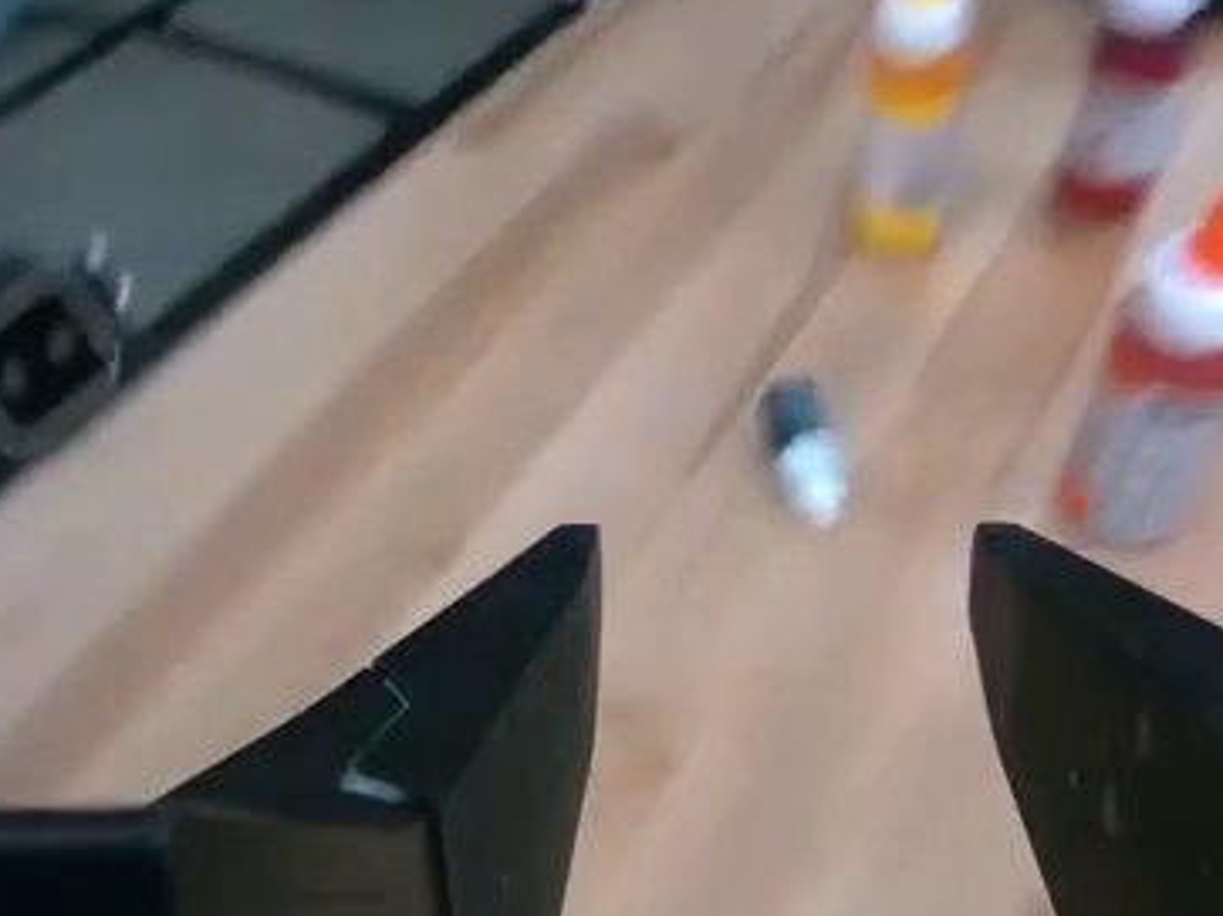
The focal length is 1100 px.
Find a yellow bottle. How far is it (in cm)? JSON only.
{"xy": [924, 11], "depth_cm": 33.9}
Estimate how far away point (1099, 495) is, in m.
0.303
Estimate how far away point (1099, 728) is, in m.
0.079
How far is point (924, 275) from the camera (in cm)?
39.8
